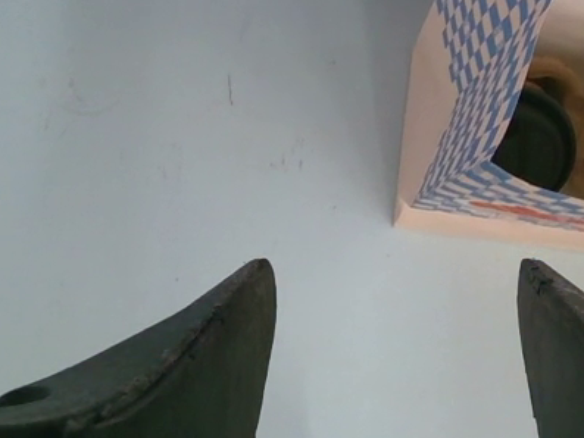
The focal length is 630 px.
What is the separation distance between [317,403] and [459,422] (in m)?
0.110

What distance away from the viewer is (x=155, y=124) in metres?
0.508

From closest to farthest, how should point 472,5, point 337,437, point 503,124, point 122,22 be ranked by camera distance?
1. point 503,124
2. point 472,5
3. point 337,437
4. point 122,22

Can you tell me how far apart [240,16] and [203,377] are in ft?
1.507

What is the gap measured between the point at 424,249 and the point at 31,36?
1.129 ft

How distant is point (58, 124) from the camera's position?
0.509 metres

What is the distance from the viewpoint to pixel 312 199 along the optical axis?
19.58 inches

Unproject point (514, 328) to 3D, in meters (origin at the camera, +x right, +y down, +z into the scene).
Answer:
(0.175, 0.087, 0.481)

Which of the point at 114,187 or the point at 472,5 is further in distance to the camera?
the point at 114,187

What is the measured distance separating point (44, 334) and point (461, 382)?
0.307 meters

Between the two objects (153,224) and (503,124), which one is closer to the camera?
(503,124)

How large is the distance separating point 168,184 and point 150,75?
0.087 meters

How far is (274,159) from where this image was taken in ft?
1.647

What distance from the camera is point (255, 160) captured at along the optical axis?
0.502 metres

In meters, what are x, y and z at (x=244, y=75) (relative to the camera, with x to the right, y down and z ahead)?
(-0.036, -0.114, 0.511)

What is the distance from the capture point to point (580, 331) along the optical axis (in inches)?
3.63

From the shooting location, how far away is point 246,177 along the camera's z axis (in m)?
0.501

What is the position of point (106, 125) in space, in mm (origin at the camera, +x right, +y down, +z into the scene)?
(-138, -72, 508)

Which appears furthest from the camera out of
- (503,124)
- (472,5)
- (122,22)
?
(122,22)

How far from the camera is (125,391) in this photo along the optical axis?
80mm

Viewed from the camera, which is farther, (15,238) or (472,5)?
(15,238)

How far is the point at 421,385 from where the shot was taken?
1.567ft

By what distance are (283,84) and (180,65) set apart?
0.081 metres
